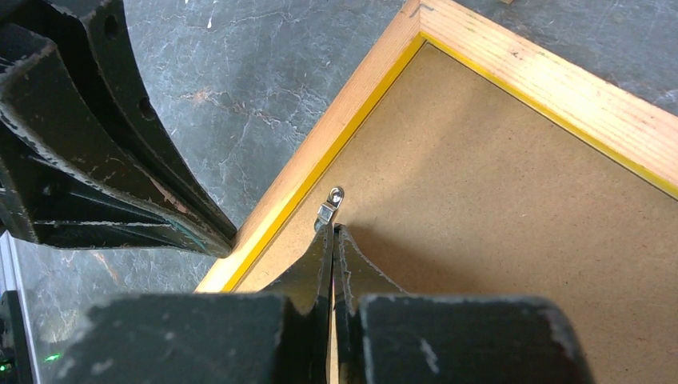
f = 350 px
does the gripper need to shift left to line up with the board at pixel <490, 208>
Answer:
No.
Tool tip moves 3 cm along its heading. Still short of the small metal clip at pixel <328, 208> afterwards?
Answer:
No.
